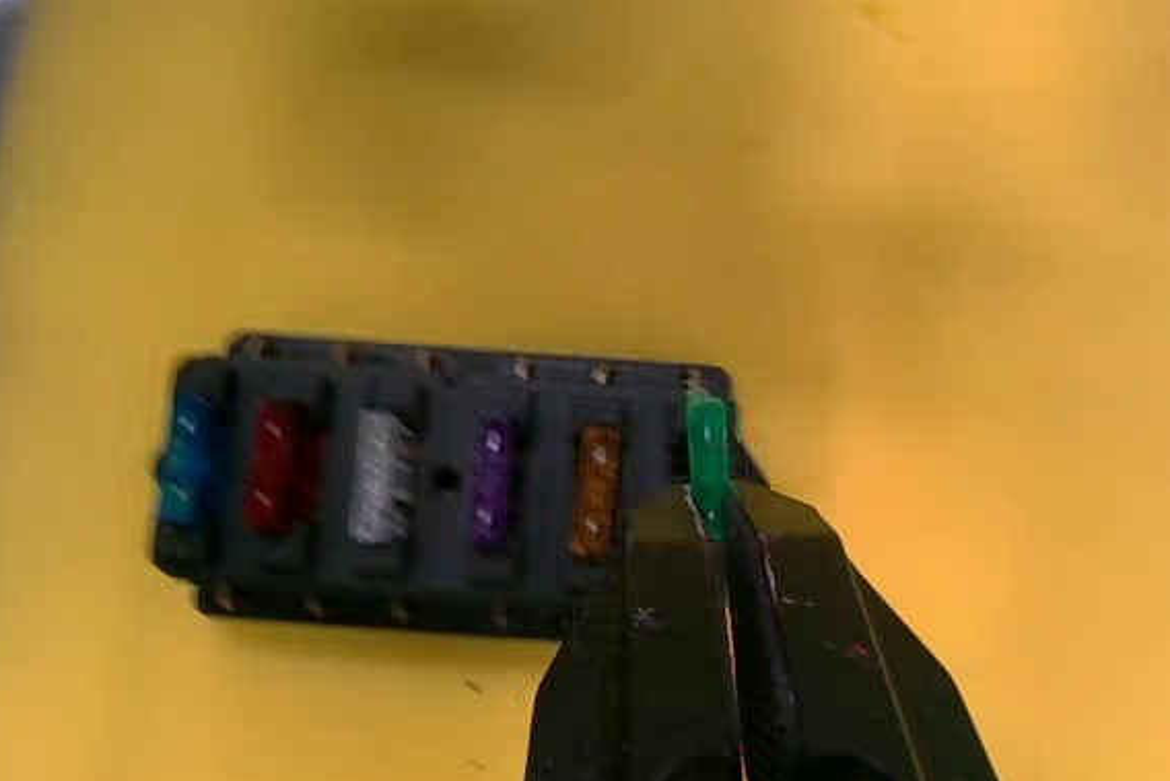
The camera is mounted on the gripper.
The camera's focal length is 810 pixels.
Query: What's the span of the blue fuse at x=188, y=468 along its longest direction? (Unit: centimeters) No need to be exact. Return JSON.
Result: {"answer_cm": 2}
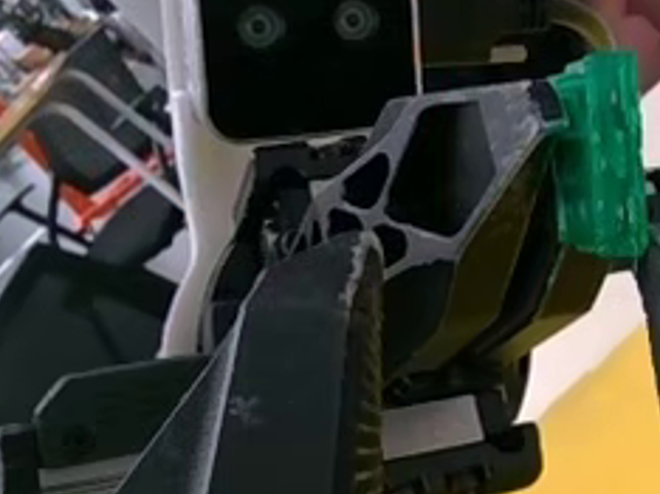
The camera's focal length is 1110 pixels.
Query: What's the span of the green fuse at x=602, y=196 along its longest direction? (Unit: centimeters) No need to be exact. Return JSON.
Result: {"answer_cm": 2}
